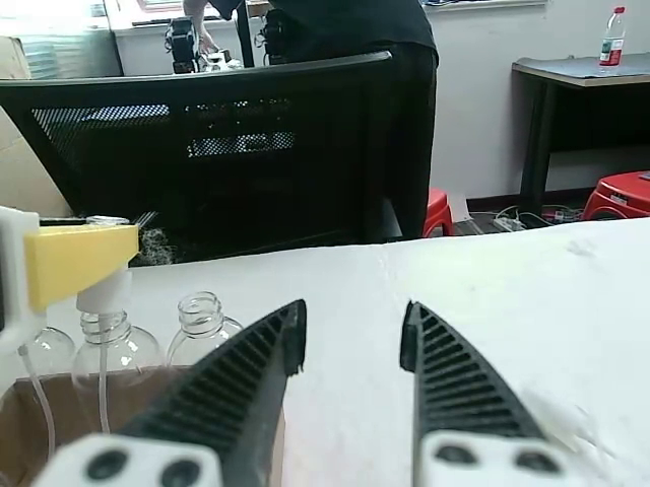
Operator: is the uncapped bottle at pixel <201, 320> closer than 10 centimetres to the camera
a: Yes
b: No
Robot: b: No
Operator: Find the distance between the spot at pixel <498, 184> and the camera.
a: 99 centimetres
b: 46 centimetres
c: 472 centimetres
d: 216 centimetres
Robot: d: 216 centimetres
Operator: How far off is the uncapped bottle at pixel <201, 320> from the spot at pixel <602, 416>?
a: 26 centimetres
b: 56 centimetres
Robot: a: 26 centimetres
